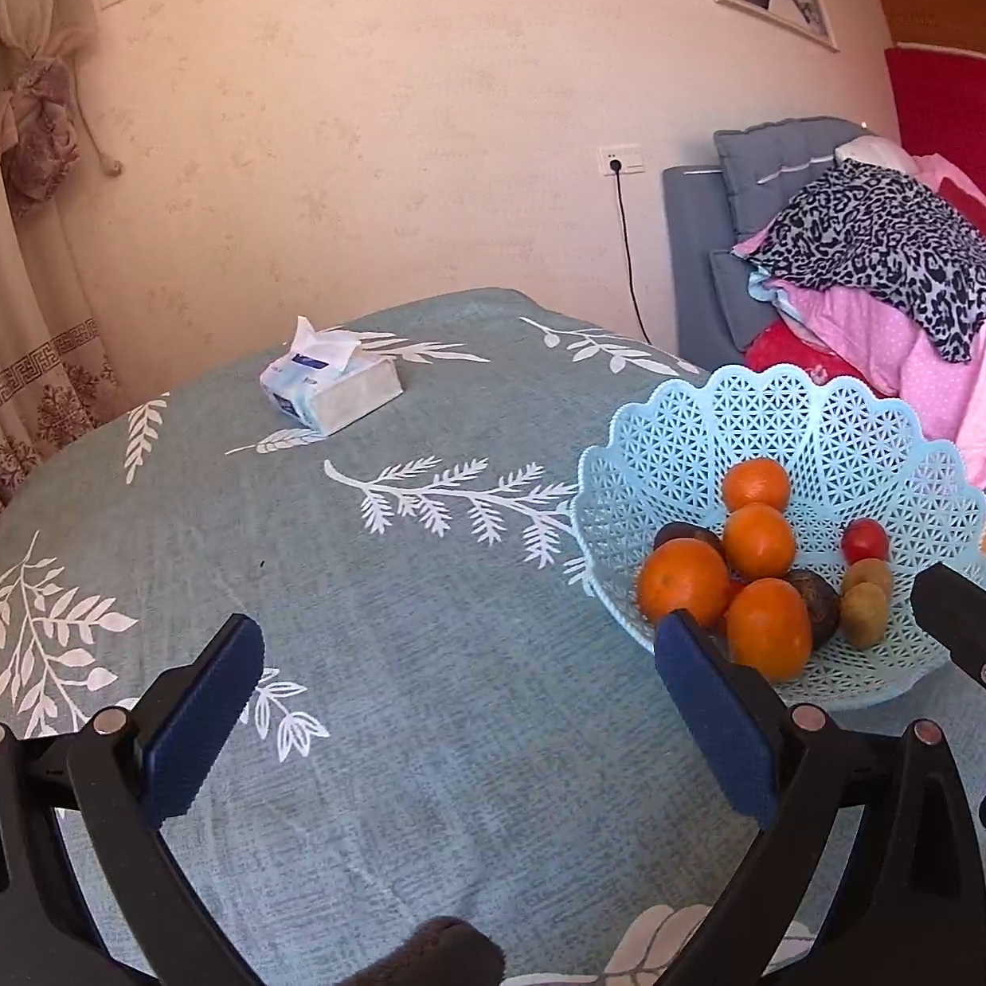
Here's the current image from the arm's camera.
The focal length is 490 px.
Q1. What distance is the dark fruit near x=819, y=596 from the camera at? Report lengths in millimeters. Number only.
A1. 165

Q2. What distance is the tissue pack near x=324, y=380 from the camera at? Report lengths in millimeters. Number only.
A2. 404

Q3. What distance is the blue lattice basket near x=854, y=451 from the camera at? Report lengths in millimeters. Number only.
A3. 217

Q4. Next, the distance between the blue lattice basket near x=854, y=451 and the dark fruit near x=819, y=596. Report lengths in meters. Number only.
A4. 0.113

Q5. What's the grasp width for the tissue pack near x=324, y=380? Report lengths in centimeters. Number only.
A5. 8.8

